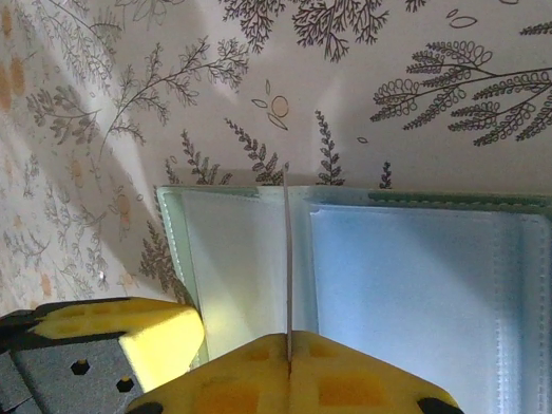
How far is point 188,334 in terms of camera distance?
0.585 ft

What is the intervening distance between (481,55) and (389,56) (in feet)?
0.078

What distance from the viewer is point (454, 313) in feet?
0.348

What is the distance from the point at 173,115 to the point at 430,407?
15.4 cm

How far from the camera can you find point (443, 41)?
3.93 inches

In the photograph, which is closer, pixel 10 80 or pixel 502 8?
pixel 502 8

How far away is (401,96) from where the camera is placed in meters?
0.110

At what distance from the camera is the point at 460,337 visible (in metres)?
0.107

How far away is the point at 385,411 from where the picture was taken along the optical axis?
0.202 ft

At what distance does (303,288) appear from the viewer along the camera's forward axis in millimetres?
139

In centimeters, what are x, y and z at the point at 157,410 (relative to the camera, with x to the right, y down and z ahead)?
(-1.8, 3.1, 6.3)

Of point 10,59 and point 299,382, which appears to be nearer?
point 299,382

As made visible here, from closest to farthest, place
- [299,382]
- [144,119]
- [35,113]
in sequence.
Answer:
[299,382], [144,119], [35,113]

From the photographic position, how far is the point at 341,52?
0.120 m

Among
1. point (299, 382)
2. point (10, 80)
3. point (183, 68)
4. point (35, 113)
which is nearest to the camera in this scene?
point (299, 382)

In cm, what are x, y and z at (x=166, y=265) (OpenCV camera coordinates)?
(-5.5, 2.9, 20.7)

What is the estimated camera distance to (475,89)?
0.319 feet

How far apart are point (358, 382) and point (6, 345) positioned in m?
0.140

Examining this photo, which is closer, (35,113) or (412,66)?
(412,66)

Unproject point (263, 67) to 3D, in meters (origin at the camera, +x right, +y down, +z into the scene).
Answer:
(-0.004, -0.048, 0.141)

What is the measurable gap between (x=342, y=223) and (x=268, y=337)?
1.87 inches

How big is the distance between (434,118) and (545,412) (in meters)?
0.077

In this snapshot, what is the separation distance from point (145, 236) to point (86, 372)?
0.259 feet
